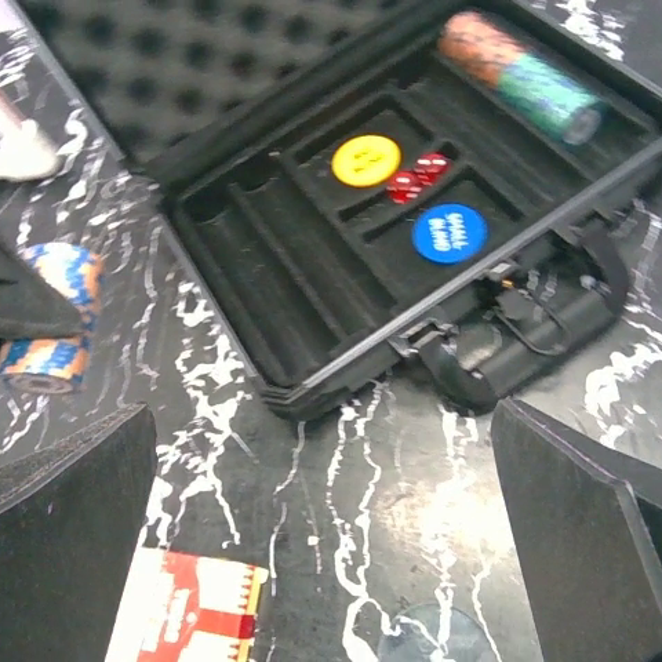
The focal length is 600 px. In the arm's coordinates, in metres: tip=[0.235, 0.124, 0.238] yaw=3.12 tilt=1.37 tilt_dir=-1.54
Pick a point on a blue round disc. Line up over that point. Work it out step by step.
Blue round disc: at (451, 226)
Spot straight below the gripper: (432, 548)
Error right in the picture ≈ 0.034 m
Error up in the picture ≈ 0.210 m
Picture right, in the arm's axes = (cos(yaw), sin(yaw)) = (cos(3.12), sin(3.12)) = (-1.000, 0.022)
Picture up, in the arm's axes = (-sin(yaw), cos(yaw)) = (-0.022, -1.000)
Move = error right * picture right + error up * picture up = 0.034 * (-1.000, 0.022) + 0.210 * (-0.022, -1.000) = (-0.039, -0.209) m
Target = tip + move = (0.235, 0.124) + (-0.039, -0.209) = (0.196, -0.085) m
Distance to move = sqrt((-0.039)^2 + (-0.209)^2) = 0.213 m
Lined up before moving (within 0.02 m)? 0.213 >= 0.02, so no
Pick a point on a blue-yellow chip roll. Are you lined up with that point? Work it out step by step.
Blue-yellow chip roll: at (42, 364)
Spot straight below the gripper: (432, 548)
Error right in the picture ≈ -0.150 m
Error up in the picture ≈ 0.063 m
Picture right, in the arm's axes = (cos(yaw), sin(yaw)) = (cos(3.12), sin(3.12)) = (-1.000, 0.022)
Picture up, in the arm's axes = (-sin(yaw), cos(yaw)) = (-0.022, -1.000)
Move = error right * picture right + error up * picture up = -0.150 * (-1.000, 0.022) + 0.063 * (-0.022, -1.000) = (0.149, -0.066) m
Target = tip + move = (0.235, 0.124) + (0.149, -0.066) = (0.384, 0.058) m
Distance to move = sqrt(0.149^2 + (-0.066)^2) = 0.163 m
Lined up (within 0.02 m)? 0.163 >= 0.02, so no
